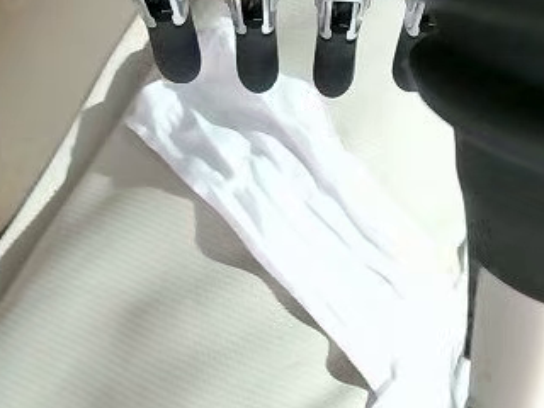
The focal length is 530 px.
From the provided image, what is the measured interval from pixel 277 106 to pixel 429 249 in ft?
0.491

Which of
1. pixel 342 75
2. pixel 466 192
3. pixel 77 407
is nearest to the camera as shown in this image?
pixel 466 192

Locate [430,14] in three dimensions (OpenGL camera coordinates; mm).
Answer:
(21, 25, -70)

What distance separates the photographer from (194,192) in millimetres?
343

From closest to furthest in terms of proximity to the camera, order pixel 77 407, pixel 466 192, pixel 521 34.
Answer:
pixel 521 34 < pixel 466 192 < pixel 77 407

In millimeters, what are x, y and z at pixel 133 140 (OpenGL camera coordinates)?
(-95, 44, -376)

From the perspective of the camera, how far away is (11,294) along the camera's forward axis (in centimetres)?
34.9

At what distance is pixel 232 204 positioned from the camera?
1.112 feet

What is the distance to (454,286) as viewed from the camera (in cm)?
40.7

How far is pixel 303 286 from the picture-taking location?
33.7 cm

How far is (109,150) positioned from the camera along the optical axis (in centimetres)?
38.1

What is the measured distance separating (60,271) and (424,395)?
0.874 ft

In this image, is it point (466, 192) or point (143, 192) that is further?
point (143, 192)

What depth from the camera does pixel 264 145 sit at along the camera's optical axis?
34.7 cm

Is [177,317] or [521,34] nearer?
[521,34]

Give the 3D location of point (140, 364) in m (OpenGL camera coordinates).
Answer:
(-0.076, -0.095, -0.319)

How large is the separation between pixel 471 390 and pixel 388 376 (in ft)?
0.879

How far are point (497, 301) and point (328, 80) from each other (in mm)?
100

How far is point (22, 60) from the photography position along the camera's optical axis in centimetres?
38.6

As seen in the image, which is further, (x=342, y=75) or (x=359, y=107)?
(x=359, y=107)

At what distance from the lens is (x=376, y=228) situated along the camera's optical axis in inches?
13.97

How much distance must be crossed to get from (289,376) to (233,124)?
16.4 cm

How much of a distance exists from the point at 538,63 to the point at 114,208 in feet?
1.046
